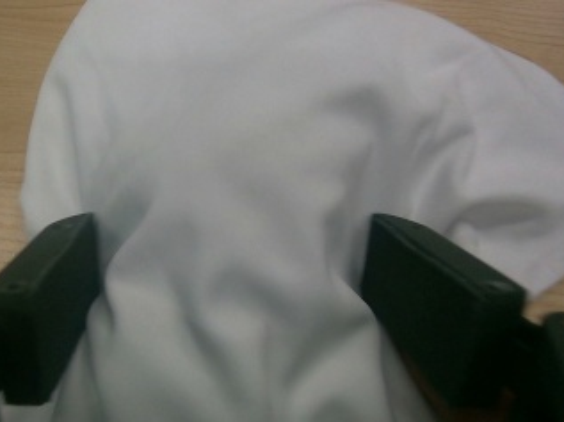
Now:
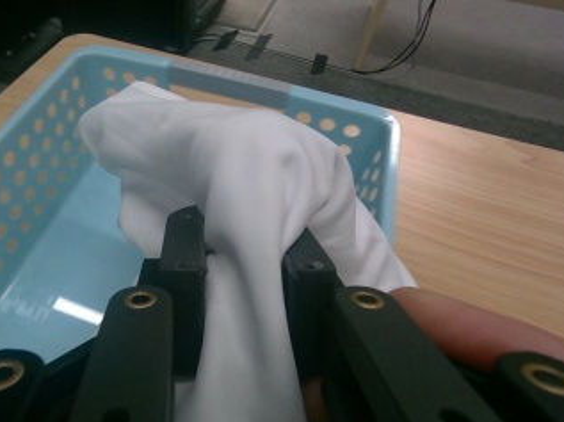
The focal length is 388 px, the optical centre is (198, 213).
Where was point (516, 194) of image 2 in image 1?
out of view
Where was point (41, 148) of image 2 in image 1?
out of view
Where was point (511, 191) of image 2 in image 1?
out of view
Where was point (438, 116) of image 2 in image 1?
out of view
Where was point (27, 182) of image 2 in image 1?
out of view
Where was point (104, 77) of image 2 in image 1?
out of view
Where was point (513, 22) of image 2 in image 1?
out of view
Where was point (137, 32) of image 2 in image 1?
out of view
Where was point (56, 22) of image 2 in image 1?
out of view
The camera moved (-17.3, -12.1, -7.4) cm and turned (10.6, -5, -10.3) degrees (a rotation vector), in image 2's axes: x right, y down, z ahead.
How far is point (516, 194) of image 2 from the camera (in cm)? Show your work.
Match in image 1: out of view, so can't triangulate
Estimated depth: about 29.8 cm
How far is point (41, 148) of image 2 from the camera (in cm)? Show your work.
Match in image 1: out of view, so can't triangulate
Estimated depth: about 24.8 cm
